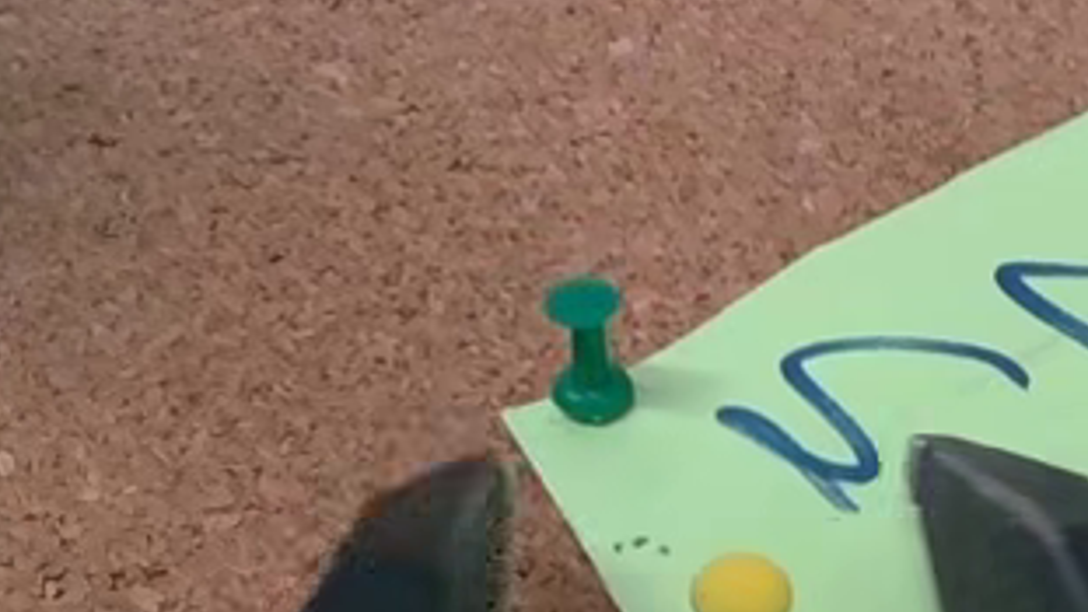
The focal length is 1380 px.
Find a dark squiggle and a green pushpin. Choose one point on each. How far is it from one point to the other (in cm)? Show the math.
Dark squiggle: pixel (757, 428), depth ≈ 11.9 cm
Green pushpin: pixel (592, 393), depth ≈ 13.0 cm
Offset across the image ≈ 1.4 cm
Depth offset = 13.0 − 11.9 = 1.1 cm
Total distance = √(offset across the image² + depth offset²) = √(1.4² + 1.1²) = 1.8 cm
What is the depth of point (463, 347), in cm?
14.1
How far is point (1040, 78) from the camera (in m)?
0.161
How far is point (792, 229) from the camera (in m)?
0.148
